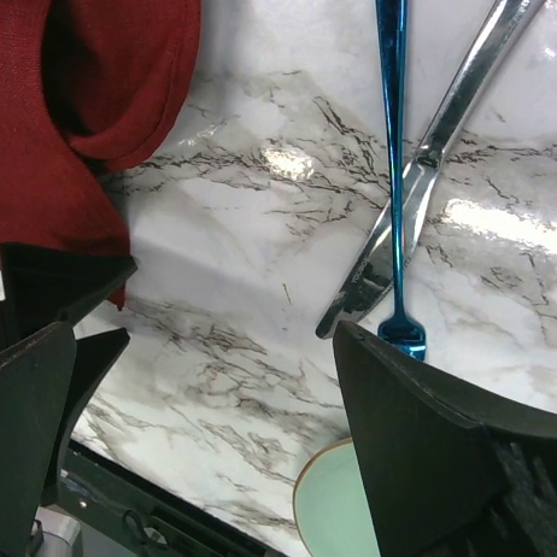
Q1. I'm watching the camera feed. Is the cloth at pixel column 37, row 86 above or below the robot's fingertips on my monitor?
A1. Above

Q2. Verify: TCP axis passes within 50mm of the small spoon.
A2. Nope

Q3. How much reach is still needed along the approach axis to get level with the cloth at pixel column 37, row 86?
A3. 117mm

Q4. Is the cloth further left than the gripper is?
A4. Yep

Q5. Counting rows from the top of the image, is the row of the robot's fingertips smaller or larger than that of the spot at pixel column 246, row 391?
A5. Smaller

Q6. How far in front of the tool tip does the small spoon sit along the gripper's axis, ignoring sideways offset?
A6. 52mm

